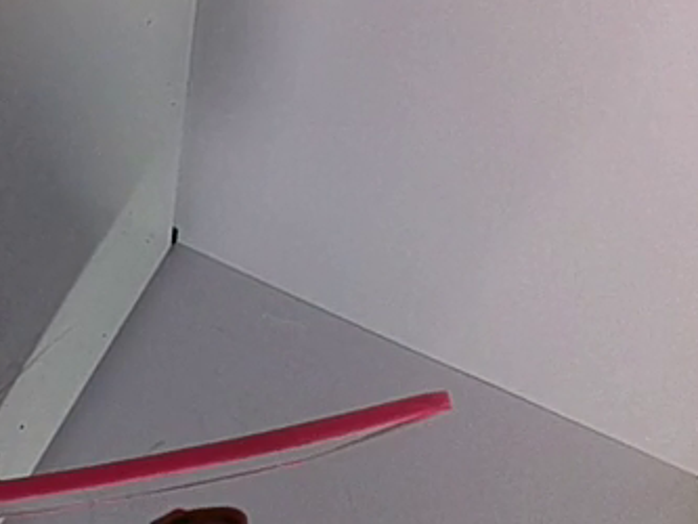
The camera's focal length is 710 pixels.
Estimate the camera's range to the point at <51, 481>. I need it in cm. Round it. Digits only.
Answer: 17
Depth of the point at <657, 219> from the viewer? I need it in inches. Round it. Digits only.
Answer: 29
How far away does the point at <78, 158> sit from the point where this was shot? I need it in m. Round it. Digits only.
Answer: 0.53
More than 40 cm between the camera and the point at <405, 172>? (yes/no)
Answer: yes
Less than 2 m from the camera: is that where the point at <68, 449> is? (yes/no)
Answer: yes
